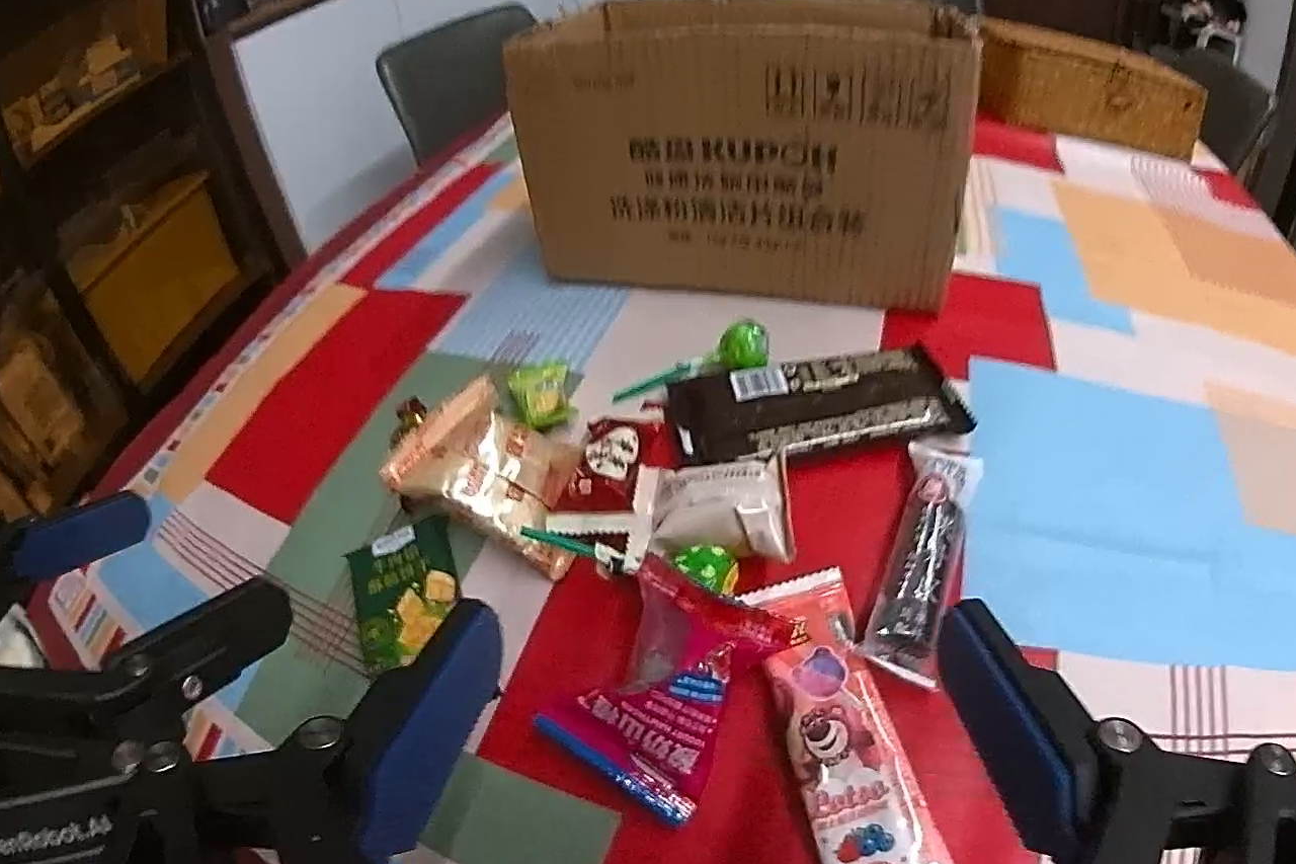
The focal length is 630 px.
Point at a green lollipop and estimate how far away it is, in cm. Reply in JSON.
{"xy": [742, 344], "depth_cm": 28.6}
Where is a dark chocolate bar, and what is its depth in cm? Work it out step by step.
Pixel: (813, 405)
Edges: (671, 431), (957, 390)
Apparent size = sqrt((957 - 671)^2 + (431 - 390)^2) = 289 px
Real size ≈ 13.0 cm
Distance from the camera = focal length * real size / apparent size = 630 * 13.0 / 289 = 28.3 cm
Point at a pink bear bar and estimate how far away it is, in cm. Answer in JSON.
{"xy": [854, 785], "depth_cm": 16.2}
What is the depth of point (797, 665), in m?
0.190
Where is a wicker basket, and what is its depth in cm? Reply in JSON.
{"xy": [1086, 81], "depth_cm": 48.7}
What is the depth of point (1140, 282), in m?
0.347
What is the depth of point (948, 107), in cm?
23.4
